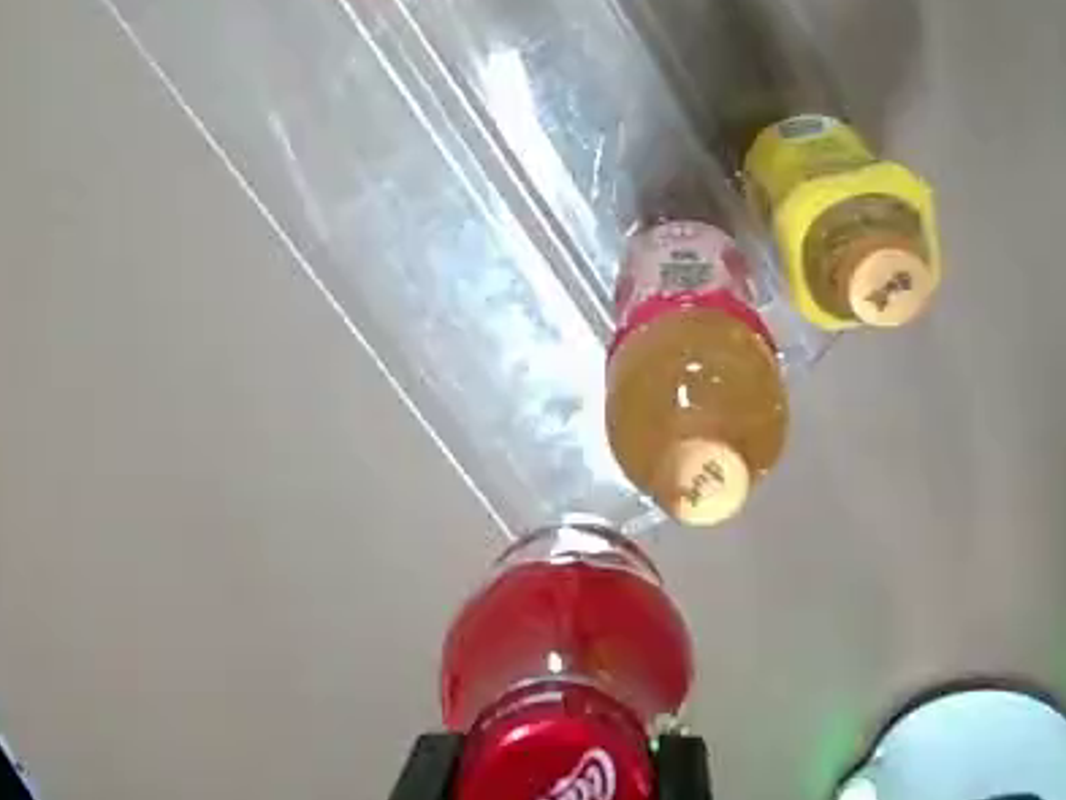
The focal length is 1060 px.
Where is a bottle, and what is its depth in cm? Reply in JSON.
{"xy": [535, 757], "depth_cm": 13.6}
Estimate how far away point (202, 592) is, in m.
0.69
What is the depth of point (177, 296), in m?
0.61
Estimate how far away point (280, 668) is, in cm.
71.6
